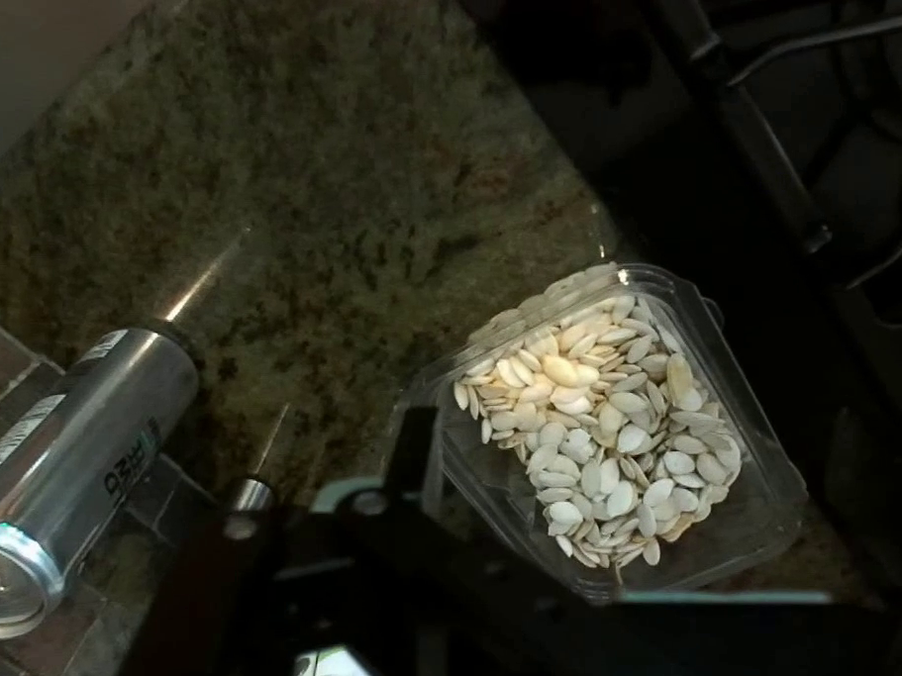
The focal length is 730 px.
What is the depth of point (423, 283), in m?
0.376
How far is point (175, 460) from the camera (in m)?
0.437
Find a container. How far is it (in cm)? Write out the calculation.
Location: (748, 532)
Opposite edges: (476, 512), (744, 380)
Size in the image = √((744 − 476)² + (512 − 380)²) = 299 px
Physical size ≈ 14.9 cm
Distance = focal length × physical size / size in the image = 730 × 14.9 / 299 = 36.4 cm
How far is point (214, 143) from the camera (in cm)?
34.3
